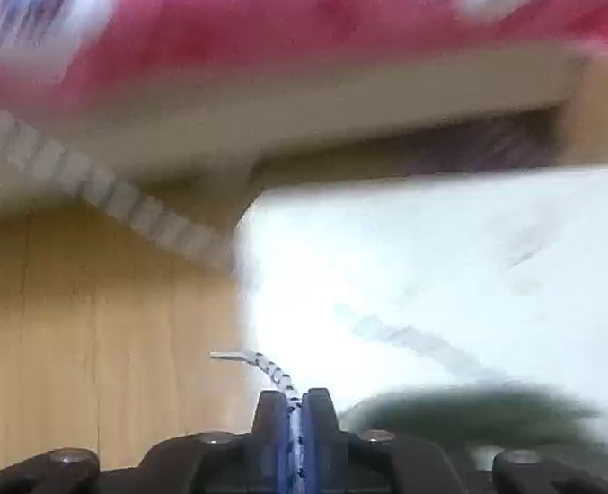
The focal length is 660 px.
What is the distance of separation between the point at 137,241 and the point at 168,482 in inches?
43.95

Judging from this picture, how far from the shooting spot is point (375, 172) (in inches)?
46.88

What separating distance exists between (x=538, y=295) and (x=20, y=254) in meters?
1.005

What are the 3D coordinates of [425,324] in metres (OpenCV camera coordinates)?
(0.079, 0.050, 0.430)

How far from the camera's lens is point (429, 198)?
0.476m

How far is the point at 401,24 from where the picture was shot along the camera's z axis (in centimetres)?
81.9

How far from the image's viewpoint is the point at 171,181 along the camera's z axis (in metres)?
1.213

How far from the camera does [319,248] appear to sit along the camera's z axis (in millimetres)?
464

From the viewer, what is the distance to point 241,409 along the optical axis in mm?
998

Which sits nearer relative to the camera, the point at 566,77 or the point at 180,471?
the point at 180,471

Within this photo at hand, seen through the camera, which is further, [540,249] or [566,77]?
[566,77]

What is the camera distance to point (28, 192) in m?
1.077

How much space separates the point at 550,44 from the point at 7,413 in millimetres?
1015

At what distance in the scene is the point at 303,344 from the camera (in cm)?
43.1

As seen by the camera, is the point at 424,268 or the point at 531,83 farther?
the point at 531,83

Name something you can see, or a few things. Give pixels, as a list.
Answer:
- speckled lace strand [62,161]

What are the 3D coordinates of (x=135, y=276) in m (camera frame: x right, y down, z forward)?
(-0.289, 0.050, 1.127)

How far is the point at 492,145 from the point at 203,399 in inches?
25.47
